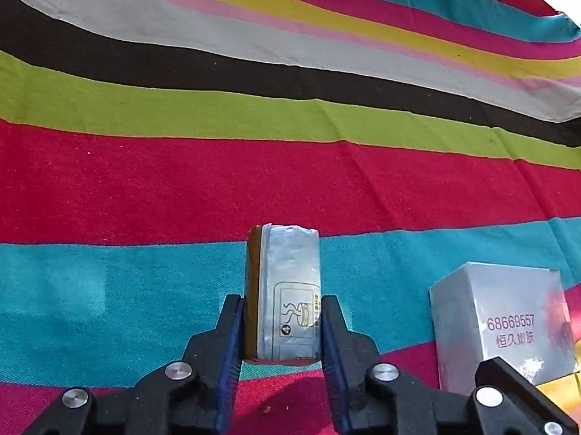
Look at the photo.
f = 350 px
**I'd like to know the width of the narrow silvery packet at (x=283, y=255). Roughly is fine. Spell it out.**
Two centimetres.

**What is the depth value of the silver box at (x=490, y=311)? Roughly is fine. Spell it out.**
Thirteen centimetres.

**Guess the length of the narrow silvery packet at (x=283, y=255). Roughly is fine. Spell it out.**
Four centimetres.

